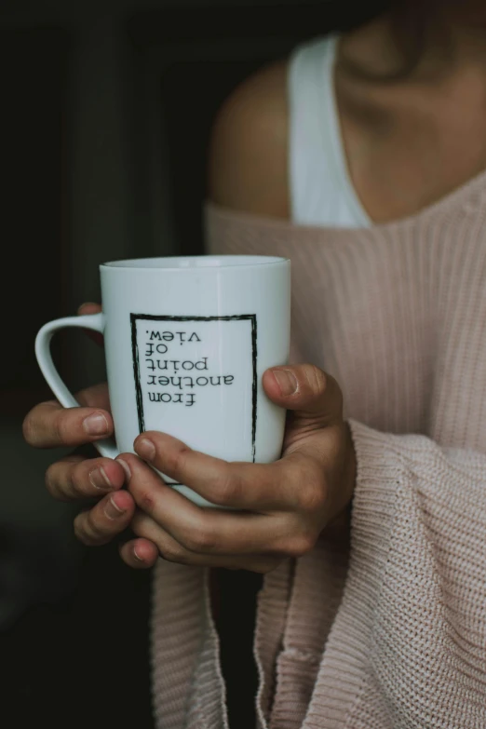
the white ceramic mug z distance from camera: 47.9 centimeters
